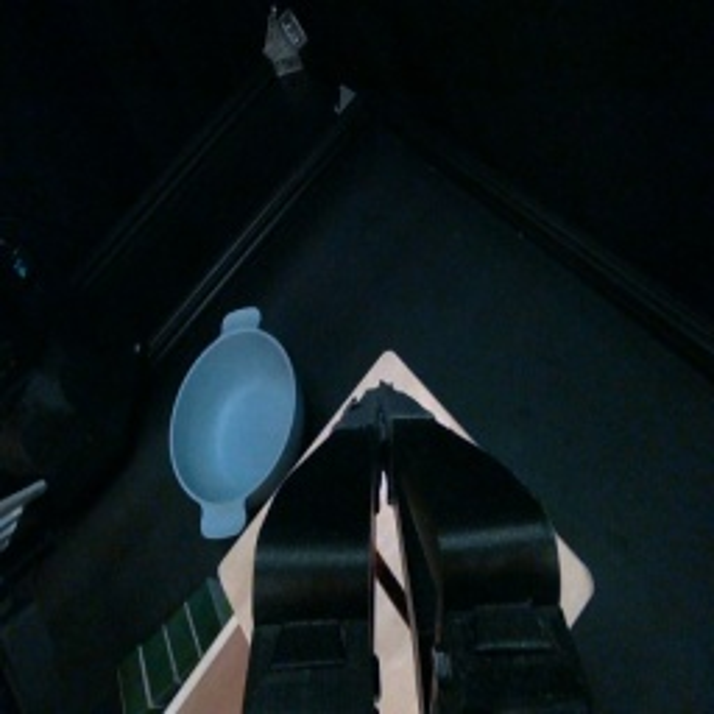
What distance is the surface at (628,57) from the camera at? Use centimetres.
around 25.9 centimetres

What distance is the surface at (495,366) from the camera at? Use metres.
around 0.359 metres

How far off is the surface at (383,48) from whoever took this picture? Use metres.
around 0.446 metres

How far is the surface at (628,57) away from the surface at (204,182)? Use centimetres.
around 47.1 centimetres

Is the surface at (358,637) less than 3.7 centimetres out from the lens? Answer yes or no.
no

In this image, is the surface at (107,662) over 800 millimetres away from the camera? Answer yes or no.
no

